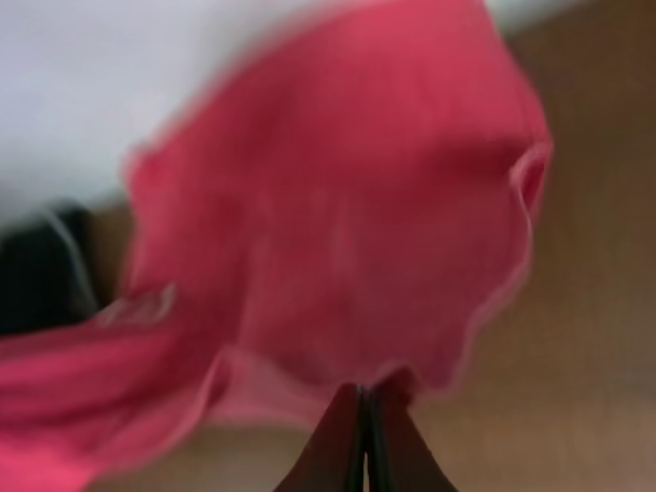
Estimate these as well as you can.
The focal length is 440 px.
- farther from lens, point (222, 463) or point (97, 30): point (222, 463)
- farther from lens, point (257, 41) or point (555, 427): point (257, 41)
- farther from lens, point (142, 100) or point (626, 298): point (142, 100)
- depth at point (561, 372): 39 centimeters
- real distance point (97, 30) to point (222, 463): 51 centimeters
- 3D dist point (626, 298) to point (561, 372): 9 centimeters
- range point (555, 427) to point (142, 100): 59 centimeters
